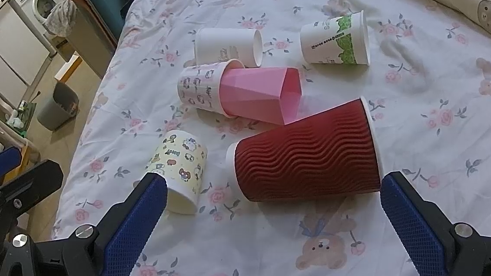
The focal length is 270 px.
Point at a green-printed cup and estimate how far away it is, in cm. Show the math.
Position in the image: (334, 43)
Edge pixels: (332, 18), (335, 64)
Size in pixels = √((335 − 332)² + (64 − 18)²) = 46 px
True size ≈ 5.8 cm
Distance = focal length × true size ÷ size in pixels = 270 × 5.8 ÷ 46 = 34.0 cm
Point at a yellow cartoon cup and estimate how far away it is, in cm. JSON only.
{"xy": [180, 171], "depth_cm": 24.0}
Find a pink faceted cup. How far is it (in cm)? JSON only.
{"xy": [260, 93], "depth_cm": 27.8}
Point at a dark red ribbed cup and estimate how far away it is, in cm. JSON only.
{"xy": [310, 154], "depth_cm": 20.5}
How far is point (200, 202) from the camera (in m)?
0.272
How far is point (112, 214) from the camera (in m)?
0.077
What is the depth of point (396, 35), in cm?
34.5
